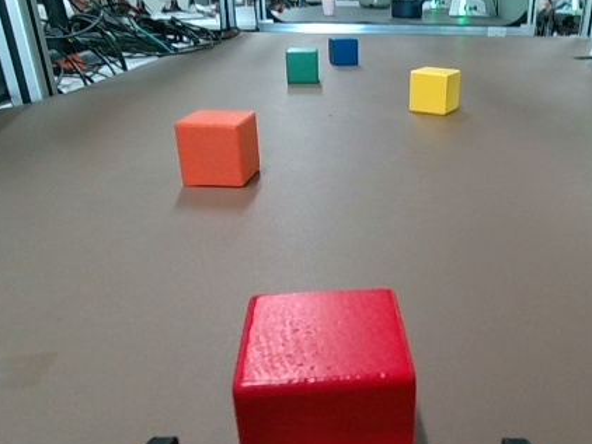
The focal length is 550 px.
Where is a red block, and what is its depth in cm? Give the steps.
Pixel: (323, 387)
Endpoints: (235, 406), (414, 396)
Span in the image = sqrt((414 - 235)**2 + (406 - 396)**2) = 179 px
Actual span ~ 4.9 cm
Distance = focal length * actual span / span in the image = 550 * 4.9 / 179 = 15.1 cm
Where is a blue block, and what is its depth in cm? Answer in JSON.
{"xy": [341, 49], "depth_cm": 105.6}
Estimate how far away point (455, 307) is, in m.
0.268
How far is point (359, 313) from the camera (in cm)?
17.6
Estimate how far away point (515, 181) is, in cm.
44.0
